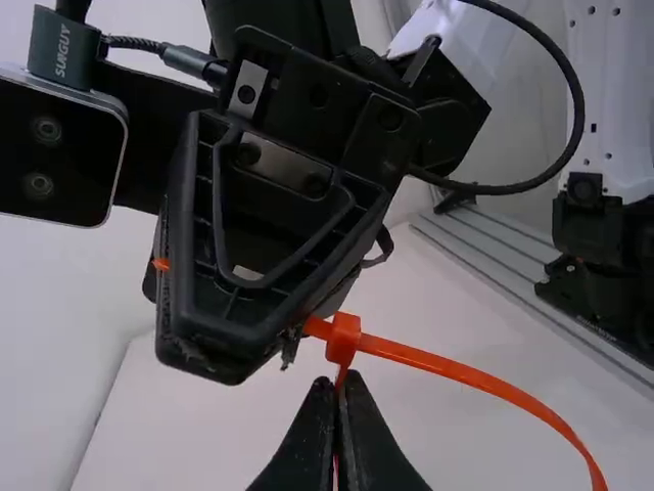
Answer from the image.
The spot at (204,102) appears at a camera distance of 14 centimetres.
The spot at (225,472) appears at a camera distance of 48 centimetres.
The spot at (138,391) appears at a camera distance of 70 centimetres.
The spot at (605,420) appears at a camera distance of 38 centimetres.
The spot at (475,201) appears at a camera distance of 85 centimetres.
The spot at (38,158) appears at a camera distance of 12 centimetres.
